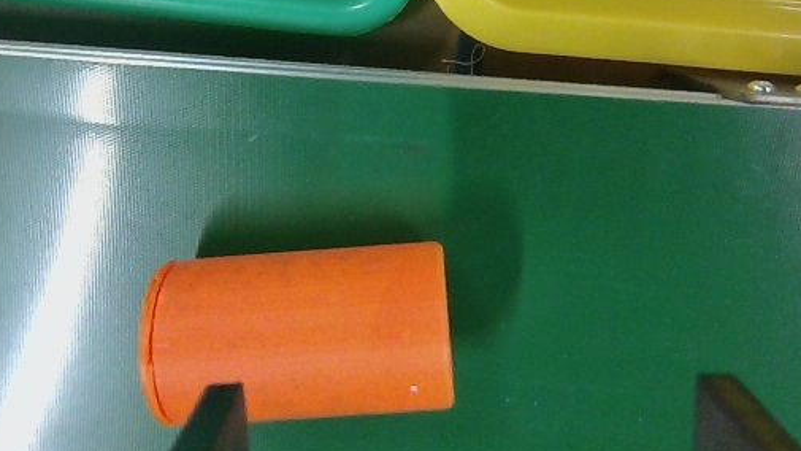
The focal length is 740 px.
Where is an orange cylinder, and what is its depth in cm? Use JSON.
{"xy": [329, 334], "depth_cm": 19.1}
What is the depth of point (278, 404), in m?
0.194
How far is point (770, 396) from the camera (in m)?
0.230
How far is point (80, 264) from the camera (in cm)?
22.3
